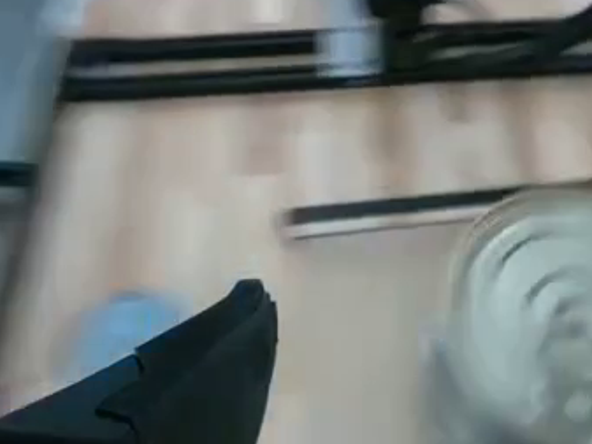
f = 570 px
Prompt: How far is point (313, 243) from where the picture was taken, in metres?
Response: Point (313, 243) sits about 0.537 metres away.

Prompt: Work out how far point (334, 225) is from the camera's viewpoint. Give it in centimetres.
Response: It's about 54.2 centimetres away.

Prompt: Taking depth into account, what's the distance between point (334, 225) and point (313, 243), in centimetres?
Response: Somewhere around 2.6 centimetres.

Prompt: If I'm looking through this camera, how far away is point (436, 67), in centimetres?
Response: Looks like 60.2 centimetres.

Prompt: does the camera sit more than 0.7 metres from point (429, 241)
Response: No

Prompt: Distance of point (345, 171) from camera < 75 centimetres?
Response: Yes

